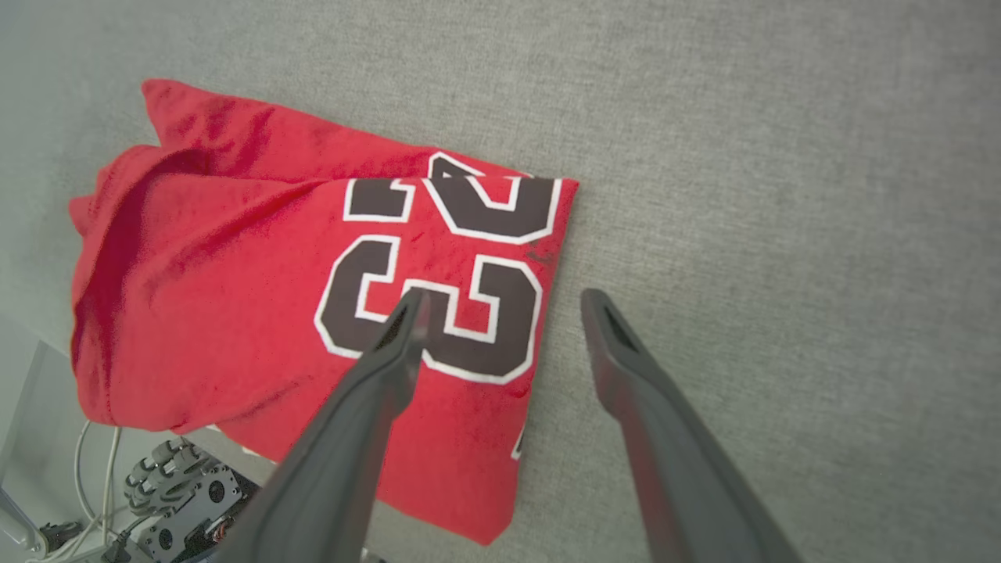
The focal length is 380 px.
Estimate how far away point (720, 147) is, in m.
0.145
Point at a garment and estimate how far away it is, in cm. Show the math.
Position in the image: (258, 290)
Endpoints: (266, 457), (350, 128)
Apparent size = sqrt((350 - 266)^2 + (457 - 128)^2) = 340 px
Physical size: about 14.5 cm
Distance = focal length * physical size / apparent size = 380 * 14.5 / 340 = 16.2 cm
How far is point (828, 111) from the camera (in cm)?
13.8
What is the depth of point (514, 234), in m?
0.139
